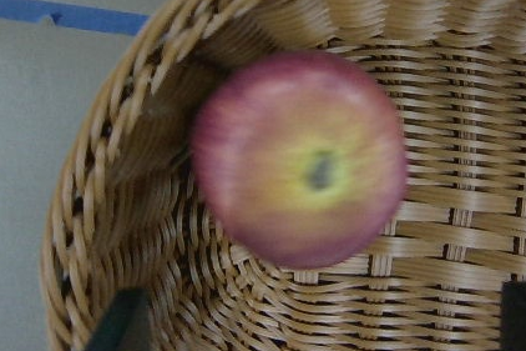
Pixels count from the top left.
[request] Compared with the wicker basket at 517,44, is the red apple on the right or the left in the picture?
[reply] left
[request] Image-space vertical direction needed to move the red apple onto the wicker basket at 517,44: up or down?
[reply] up
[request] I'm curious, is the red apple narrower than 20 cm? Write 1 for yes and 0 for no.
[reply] 1
